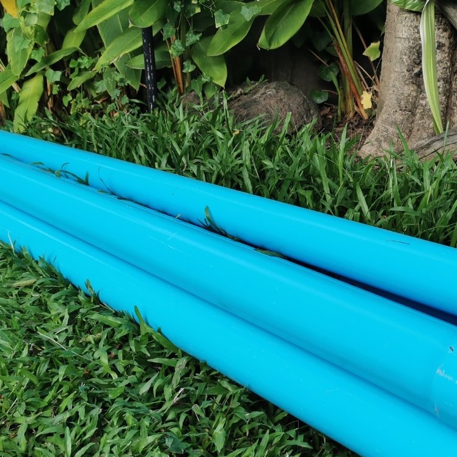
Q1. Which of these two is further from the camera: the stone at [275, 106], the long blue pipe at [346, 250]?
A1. The stone

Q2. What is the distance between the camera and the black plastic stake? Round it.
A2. 3.5 meters

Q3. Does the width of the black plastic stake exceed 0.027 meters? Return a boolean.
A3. True

